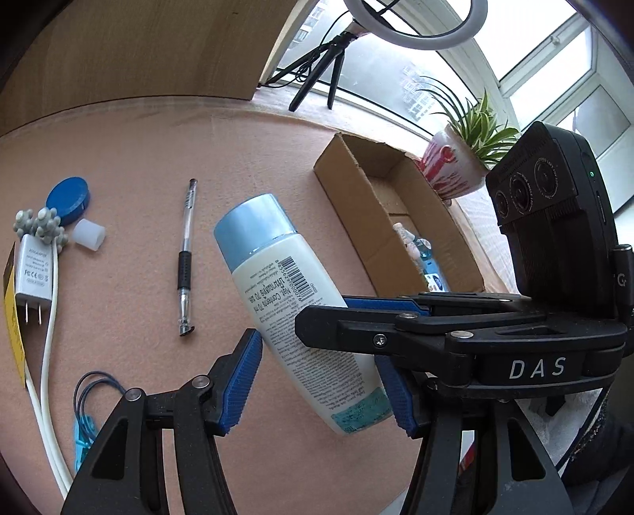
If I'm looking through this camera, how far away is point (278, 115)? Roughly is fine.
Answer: Around 33 cm.
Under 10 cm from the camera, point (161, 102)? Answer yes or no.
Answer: No.
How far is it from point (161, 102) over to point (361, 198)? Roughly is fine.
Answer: Around 32 cm.
